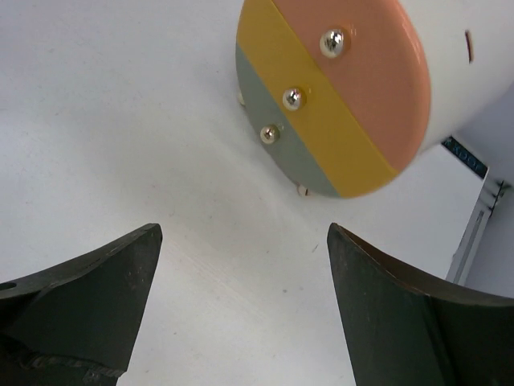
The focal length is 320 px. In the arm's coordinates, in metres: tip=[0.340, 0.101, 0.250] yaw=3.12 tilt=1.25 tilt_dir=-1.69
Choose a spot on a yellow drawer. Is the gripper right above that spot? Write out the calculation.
Yellow drawer: pixel (321, 129)
Where the gripper would land: (195, 277)
Error right in the image ≈ 0.091 m
Error up in the image ≈ 0.124 m
Image right, in the arm's axes = (cos(yaw), sin(yaw)) = (cos(3.12), sin(3.12)) = (-1.000, 0.022)
Image up, in the arm's axes = (-sin(yaw), cos(yaw)) = (-0.022, -1.000)
Move = error right × image right + error up × image up = 0.091 × (-1.000, 0.022) + 0.124 × (-0.022, -1.000) = (-0.094, -0.122) m
Target = tip + move = (0.340, 0.101) + (-0.094, -0.122) = (0.246, -0.021) m
Distance to move = √((-0.094)² + (-0.122)²) = 0.154 m
Lined up (within 0.02 m)? 0.154 ≥ 0.02, so no
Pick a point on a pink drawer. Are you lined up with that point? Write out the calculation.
Pink drawer: pixel (365, 72)
Where the gripper would land: (195, 277)
Error right in the image ≈ 0.093 m
Error up in the image ≈ 0.132 m
Image right, in the arm's axes = (cos(yaw), sin(yaw)) = (cos(3.12), sin(3.12)) = (-1.000, 0.022)
Image up, in the arm's axes = (-sin(yaw), cos(yaw)) = (-0.022, -1.000)
Move = error right × image right + error up × image up = 0.093 × (-1.000, 0.022) + 0.132 × (-0.022, -1.000) = (-0.096, -0.130) m
Target = tip + move = (0.340, 0.101) + (-0.096, -0.130) = (0.244, -0.029) m
Distance to move = √((-0.096)² + (-0.130)²) = 0.162 m
Lined up (within 0.02 m)? 0.162 ≥ 0.02, so no
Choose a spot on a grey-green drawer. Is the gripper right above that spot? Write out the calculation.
Grey-green drawer: pixel (269, 100)
Where the gripper would land: (195, 277)
Error right in the image ≈ 0.054 m
Error up in the image ≈ 0.178 m
Image right, in the arm's axes = (cos(yaw), sin(yaw)) = (cos(3.12), sin(3.12)) = (-1.000, 0.022)
Image up, in the arm's axes = (-sin(yaw), cos(yaw)) = (-0.022, -1.000)
Move = error right × image right + error up × image up = 0.054 × (-1.000, 0.022) + 0.178 × (-0.022, -1.000) = (-0.058, -0.177) m
Target = tip + move = (0.340, 0.101) + (-0.058, -0.177) = (0.282, -0.076) m
Distance to move = √((-0.058)² + (-0.177)²) = 0.186 m
Lined up (within 0.02 m)? 0.186 ≥ 0.02, so no
